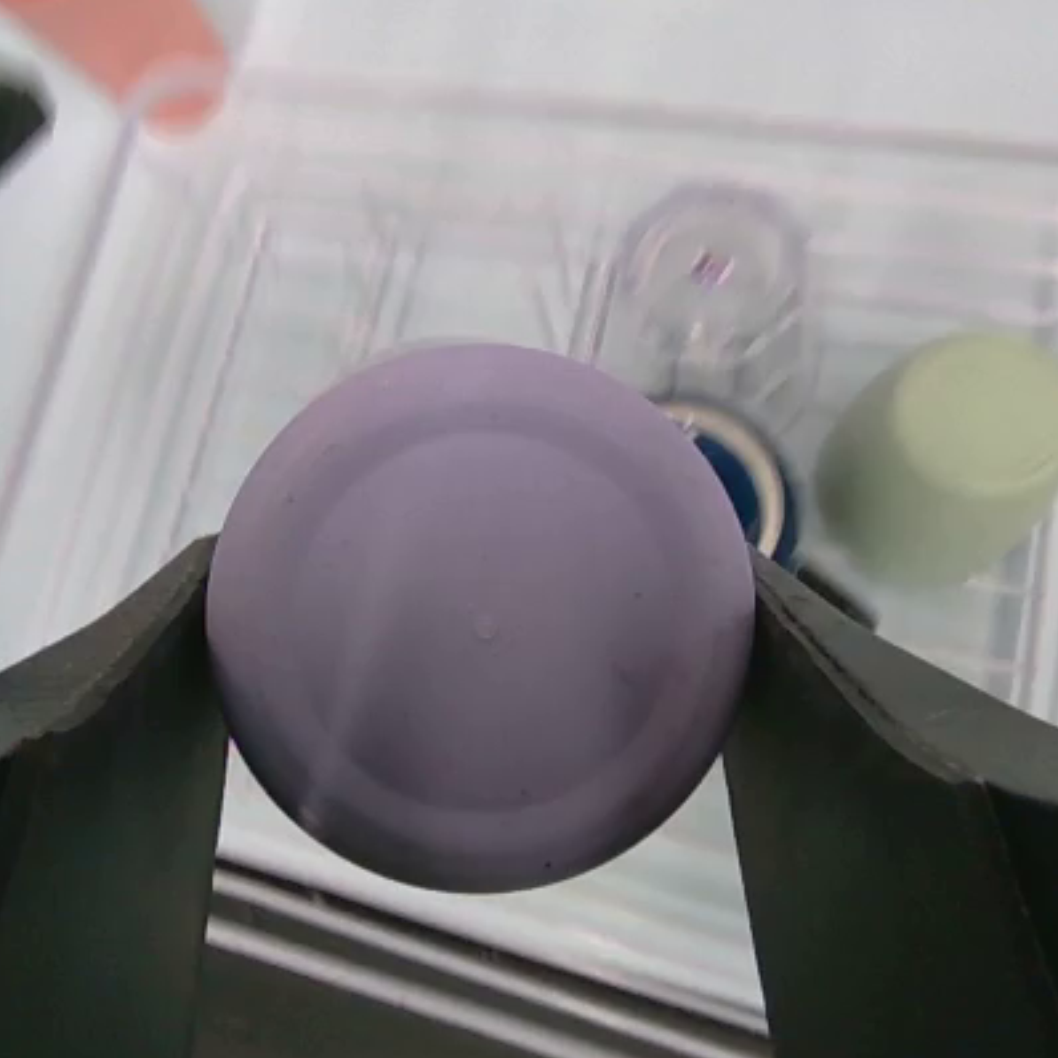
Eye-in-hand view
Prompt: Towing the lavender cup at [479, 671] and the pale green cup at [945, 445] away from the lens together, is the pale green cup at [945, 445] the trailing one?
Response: no

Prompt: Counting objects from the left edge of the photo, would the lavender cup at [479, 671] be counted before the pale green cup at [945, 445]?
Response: yes

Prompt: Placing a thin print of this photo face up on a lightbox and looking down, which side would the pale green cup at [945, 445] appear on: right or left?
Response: right

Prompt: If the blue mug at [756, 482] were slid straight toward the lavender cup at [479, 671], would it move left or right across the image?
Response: left

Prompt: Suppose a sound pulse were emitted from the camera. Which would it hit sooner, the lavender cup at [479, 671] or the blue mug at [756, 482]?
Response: the lavender cup

